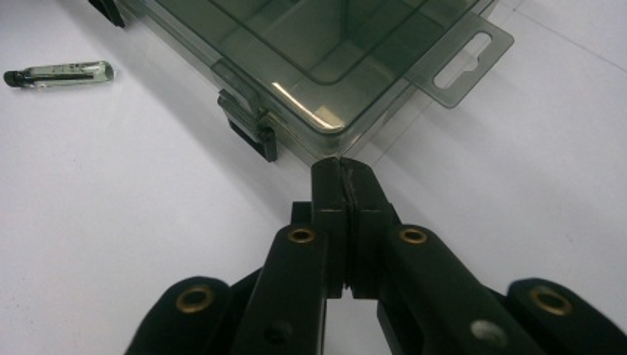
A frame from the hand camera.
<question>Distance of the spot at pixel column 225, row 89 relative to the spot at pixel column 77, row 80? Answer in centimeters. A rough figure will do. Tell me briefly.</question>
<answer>About 10 cm.</answer>
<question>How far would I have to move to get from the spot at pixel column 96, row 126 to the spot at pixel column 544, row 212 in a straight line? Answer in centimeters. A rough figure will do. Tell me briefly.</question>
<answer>Estimated: 21 cm.</answer>
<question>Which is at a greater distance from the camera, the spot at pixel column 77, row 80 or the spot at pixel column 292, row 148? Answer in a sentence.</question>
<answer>My answer is the spot at pixel column 77, row 80.</answer>
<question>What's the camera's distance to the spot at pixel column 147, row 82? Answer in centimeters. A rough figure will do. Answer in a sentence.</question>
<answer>It's 16 cm away.</answer>
